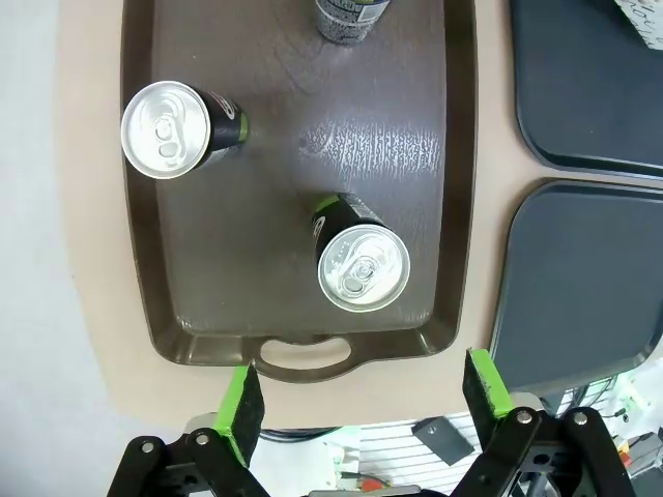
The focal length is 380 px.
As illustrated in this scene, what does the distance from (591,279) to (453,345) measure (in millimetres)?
195

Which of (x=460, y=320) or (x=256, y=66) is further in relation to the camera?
(x=460, y=320)

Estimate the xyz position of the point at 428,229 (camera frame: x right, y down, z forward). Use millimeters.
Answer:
(97, -25, 339)

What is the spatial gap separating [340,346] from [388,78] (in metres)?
0.25

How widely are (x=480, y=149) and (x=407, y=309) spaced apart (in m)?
0.17

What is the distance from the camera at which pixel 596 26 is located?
11.03 inches

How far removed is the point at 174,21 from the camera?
0.25 m

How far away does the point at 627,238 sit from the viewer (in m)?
0.36

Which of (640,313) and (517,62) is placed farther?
(640,313)

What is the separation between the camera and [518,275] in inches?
14.33

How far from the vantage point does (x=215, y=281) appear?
32.8 cm

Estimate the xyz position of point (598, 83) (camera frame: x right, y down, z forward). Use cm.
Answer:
(30.2, -19.0, 30.3)

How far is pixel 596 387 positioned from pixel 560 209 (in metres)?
0.51

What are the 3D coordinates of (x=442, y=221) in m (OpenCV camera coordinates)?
(0.111, -0.033, 0.338)

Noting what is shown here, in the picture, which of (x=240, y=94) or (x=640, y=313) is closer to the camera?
(x=240, y=94)

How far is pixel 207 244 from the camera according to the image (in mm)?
315

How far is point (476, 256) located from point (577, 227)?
0.13 m

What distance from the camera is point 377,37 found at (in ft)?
0.90

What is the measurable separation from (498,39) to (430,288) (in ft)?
0.83

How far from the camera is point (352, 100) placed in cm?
29.0

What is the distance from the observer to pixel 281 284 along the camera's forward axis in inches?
13.33
